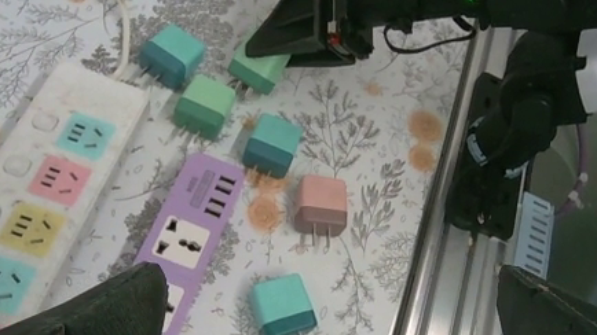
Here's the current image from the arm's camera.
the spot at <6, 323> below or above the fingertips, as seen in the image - below
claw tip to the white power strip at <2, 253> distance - 30.4 cm
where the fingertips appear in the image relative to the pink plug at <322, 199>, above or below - below
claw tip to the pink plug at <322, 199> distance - 30.8 cm
